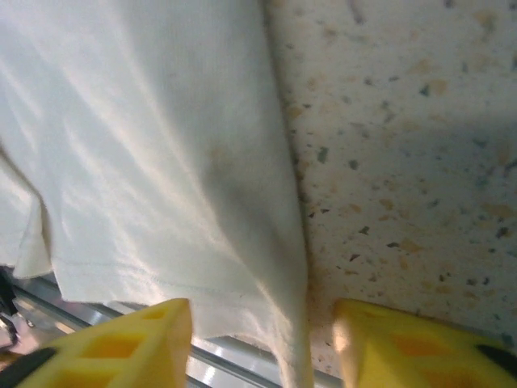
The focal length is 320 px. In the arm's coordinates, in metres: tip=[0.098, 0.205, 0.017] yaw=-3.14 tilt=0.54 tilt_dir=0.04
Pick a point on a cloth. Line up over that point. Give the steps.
Cloth: pixel (144, 145)
Spot straight below the gripper: (267, 310)
Offset right in the image ≈ -0.045 m
Offset up in the image ≈ 0.043 m
Image right, in the arm's axes = (cos(yaw), sin(yaw)) = (cos(-3.14), sin(-3.14)) = (-1.000, -0.002)
Image up, in the arm's axes = (-sin(yaw), cos(yaw)) = (0.002, -1.000)
Move = offset right × image right + offset up × image up = -0.045 × (-1.000, -0.002) + 0.043 × (0.002, -1.000) = (0.045, -0.043) m
Goal = tip + move = (0.098, 0.205) + (0.045, -0.043) = (0.143, 0.162) m
Length of the move = √(0.045² + (-0.043)²) = 0.062 m
Lined up before the move (within 0.02 m)? 0.062 ≥ 0.02, so no
